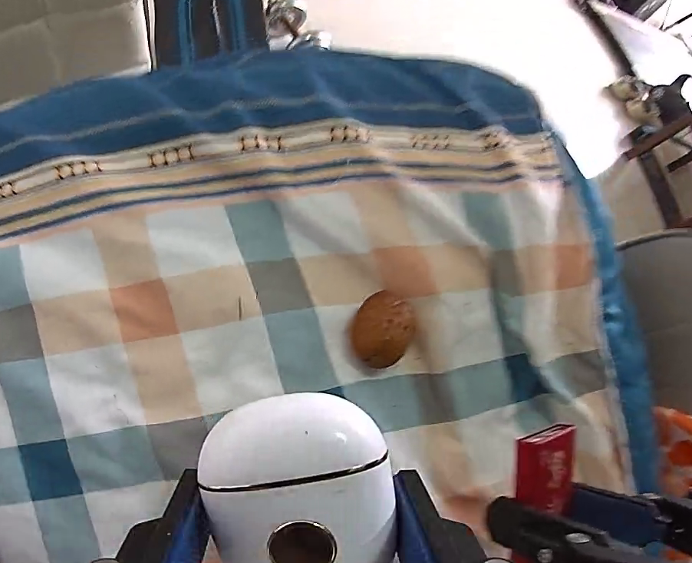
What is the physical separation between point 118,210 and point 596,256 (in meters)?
0.291

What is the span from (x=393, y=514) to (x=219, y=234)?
0.182 m

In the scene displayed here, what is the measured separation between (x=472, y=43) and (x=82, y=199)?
1.617 metres

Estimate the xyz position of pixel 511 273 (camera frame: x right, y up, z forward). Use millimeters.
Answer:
(101, 8, 277)

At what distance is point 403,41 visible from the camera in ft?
4.490

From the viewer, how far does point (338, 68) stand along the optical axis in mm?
281

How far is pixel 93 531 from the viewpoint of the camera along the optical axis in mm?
179

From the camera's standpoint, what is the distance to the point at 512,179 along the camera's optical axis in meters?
0.284

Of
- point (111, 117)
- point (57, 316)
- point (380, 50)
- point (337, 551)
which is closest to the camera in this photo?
point (337, 551)

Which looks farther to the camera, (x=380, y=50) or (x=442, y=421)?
(x=380, y=50)

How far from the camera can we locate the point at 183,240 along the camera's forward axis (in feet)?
0.762

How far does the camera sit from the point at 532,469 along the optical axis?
155mm

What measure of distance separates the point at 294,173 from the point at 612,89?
6.886ft

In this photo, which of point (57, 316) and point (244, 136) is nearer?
point (57, 316)

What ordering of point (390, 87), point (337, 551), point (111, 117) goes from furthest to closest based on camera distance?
point (390, 87) → point (111, 117) → point (337, 551)

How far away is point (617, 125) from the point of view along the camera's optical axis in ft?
5.504

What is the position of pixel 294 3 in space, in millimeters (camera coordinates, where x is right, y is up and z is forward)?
(-119, 793, 1167)

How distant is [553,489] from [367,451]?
4.32 inches

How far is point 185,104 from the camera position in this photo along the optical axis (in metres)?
0.246

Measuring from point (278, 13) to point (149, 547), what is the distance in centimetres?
134.0

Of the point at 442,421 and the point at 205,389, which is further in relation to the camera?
the point at 442,421

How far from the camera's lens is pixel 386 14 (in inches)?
54.96

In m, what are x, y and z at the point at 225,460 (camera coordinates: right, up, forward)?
(-0.023, -0.034, 0.085)
